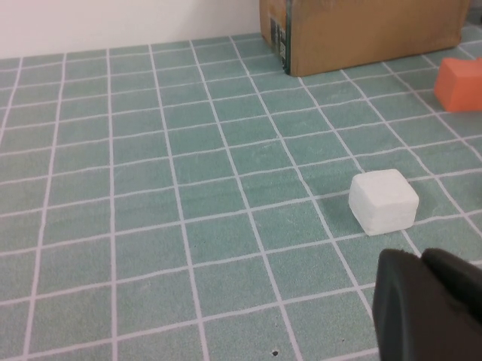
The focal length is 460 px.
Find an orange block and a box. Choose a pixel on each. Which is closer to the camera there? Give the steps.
Orange block: pixel (459, 85), depth: about 41.1 cm
Box: pixel (361, 29), depth: about 46.7 cm
Comparison: 41.1 < 46.7
Closer: orange block
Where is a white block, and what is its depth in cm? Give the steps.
Pixel: (382, 200)
Opposite edges: (350, 208), (416, 194)
Apparent size = sqrt((416 - 350)^2 + (208 - 194)^2) = 67 px
Actual size: about 4.6 cm
Distance from the camera = focal length * actual size / apparent size = 460 * 4.6 / 67 = 31.6 cm
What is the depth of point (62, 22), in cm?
53.9
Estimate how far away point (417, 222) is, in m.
0.328
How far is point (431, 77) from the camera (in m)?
0.478
